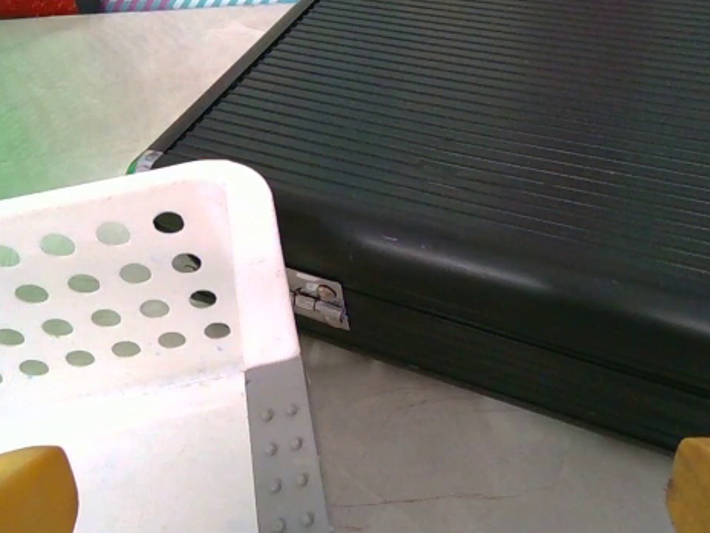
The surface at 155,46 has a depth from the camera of 0.375 m.
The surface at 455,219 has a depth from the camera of 0.158 m.
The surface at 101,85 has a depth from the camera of 0.350 m.
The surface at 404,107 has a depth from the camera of 0.193 m.
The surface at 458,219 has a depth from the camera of 0.158 m.
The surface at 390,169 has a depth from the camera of 0.174 m.
